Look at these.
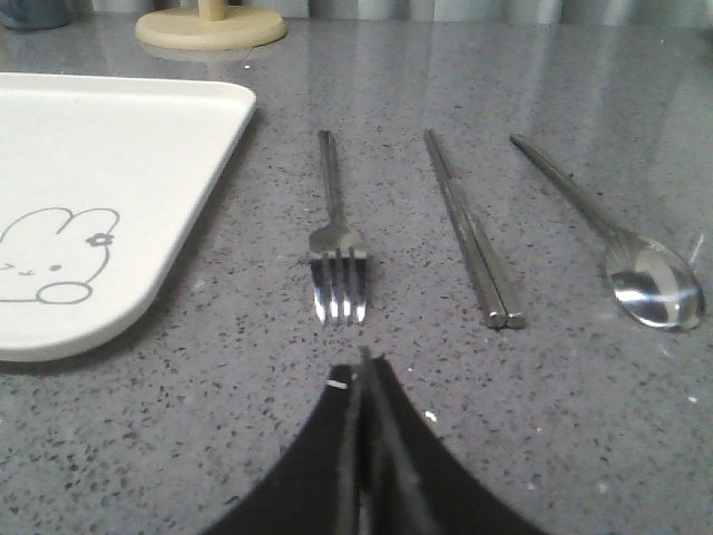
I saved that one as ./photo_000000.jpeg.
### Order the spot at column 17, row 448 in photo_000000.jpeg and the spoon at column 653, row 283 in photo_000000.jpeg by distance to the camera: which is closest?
The spot at column 17, row 448 in photo_000000.jpeg

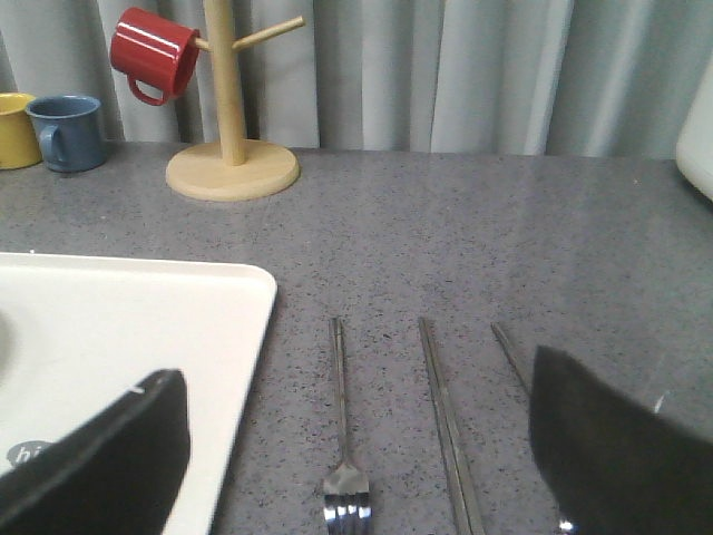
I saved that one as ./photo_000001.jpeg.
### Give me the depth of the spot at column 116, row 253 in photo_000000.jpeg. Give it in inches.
~9.4 in

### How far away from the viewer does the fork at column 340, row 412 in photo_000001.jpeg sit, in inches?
~13.4 in

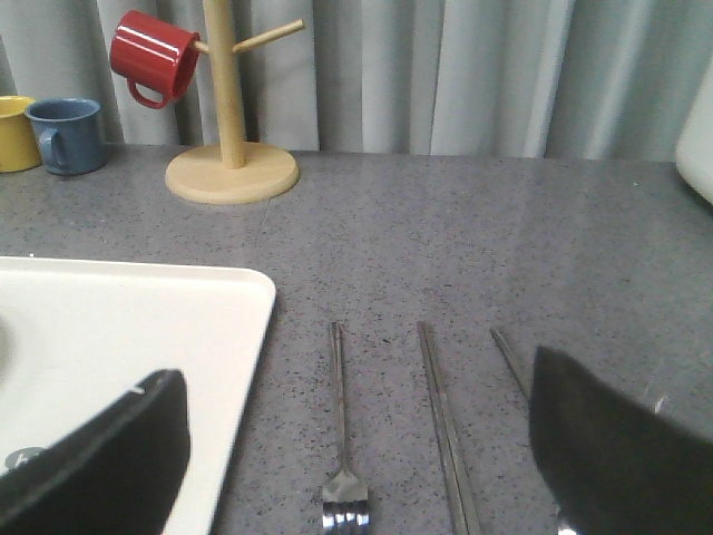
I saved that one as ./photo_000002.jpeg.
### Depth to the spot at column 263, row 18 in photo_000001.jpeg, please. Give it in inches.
~24.3 in

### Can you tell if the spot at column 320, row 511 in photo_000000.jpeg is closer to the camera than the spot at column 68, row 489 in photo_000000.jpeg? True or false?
True

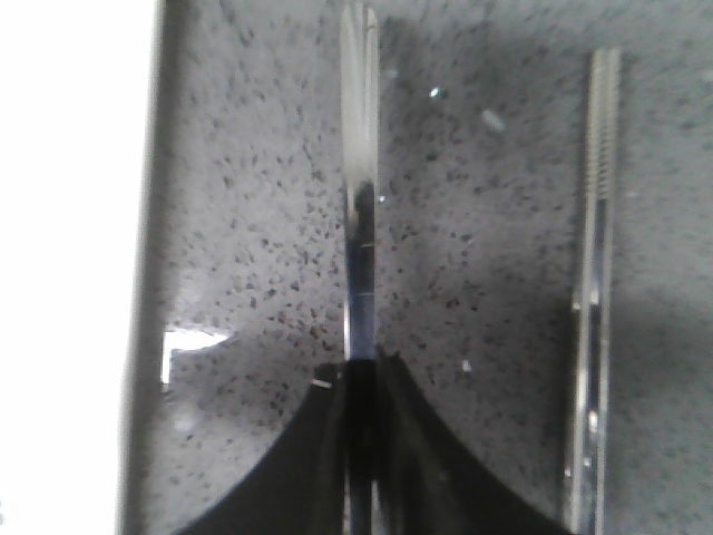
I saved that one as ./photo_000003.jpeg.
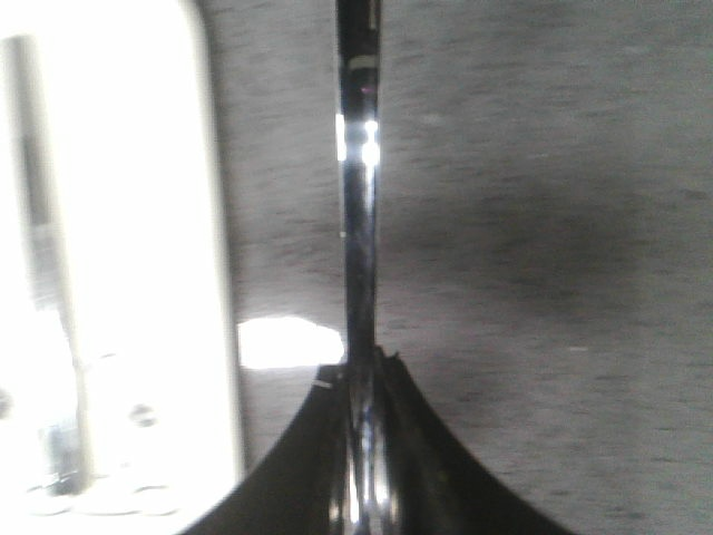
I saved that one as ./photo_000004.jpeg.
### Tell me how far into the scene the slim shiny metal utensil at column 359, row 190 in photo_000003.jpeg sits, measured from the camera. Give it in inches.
~5.0 in

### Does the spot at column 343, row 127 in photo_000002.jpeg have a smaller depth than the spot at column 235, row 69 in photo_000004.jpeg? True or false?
False

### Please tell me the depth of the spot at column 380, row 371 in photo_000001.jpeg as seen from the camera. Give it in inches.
~14.8 in

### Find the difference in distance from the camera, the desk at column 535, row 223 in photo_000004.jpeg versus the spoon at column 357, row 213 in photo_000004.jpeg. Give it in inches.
~4.4 in

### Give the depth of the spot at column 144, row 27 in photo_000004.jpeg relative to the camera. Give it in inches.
~8.5 in

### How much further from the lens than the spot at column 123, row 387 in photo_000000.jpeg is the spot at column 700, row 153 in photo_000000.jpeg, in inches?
~6.3 in

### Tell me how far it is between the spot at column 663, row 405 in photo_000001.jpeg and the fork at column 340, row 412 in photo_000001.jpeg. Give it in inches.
~8.2 in

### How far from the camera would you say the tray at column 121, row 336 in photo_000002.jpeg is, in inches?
~15.7 in

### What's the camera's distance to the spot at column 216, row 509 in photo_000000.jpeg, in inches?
~5.8 in

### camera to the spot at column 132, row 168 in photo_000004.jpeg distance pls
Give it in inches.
~8.8 in

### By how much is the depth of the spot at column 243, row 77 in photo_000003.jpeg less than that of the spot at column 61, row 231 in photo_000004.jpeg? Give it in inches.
3.0 in

